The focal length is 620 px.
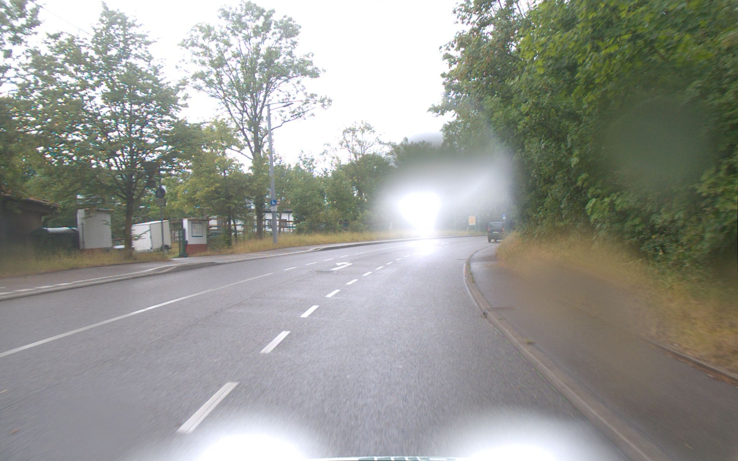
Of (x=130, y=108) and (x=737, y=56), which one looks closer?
(x=737, y=56)

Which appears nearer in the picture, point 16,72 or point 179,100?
point 16,72

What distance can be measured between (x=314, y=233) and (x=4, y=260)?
119 feet

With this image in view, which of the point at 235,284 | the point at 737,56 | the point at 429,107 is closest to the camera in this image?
the point at 737,56

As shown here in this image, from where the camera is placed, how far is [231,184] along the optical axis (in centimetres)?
3535

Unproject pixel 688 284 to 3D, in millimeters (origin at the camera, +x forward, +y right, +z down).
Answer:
(9019, 4563, 793)

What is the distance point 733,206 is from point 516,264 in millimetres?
11637

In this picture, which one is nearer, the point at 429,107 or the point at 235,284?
the point at 235,284

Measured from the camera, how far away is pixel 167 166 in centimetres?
2345

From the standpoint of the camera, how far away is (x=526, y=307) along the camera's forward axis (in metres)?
10.7

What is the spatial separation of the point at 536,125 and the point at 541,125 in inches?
8.5

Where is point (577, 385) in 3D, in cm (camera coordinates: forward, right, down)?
(581, 189, 141)

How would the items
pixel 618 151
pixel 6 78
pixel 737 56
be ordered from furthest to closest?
1. pixel 6 78
2. pixel 618 151
3. pixel 737 56

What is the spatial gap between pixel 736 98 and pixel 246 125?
3859 cm

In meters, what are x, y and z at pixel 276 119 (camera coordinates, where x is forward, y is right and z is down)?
(45.52, -7.24, -7.49)

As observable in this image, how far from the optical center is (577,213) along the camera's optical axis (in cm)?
1499

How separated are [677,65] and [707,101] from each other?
51.1 inches

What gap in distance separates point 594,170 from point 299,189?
151 feet

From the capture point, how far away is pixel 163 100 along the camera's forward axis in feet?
74.5

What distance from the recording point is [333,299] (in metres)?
12.9

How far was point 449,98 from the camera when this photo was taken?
95.7 ft

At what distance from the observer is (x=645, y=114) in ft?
27.6

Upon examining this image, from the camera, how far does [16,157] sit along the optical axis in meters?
16.9
